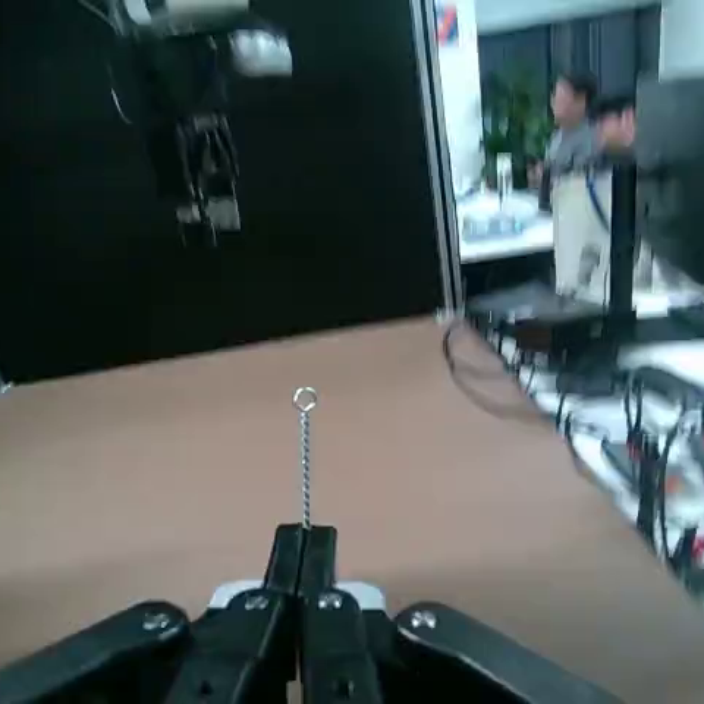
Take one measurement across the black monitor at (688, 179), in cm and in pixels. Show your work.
True span ~ 30.3 cm
Edges: (685, 275), (693, 78)
Apparent span = sqrt((693 - 685)**2 + (275 - 78)**2) = 197 px
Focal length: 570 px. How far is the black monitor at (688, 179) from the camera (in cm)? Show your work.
Distance = focal length * true span / apparent span = 570 * 30.3 / 197 = 87.7 cm
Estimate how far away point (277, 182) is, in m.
1.246
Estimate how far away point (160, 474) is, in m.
0.885
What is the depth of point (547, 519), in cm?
65.1
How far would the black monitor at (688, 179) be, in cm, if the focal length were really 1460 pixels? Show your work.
Distance = focal length * true span / apparent span = 1460 * 30.3 / 197 = 224.6 cm
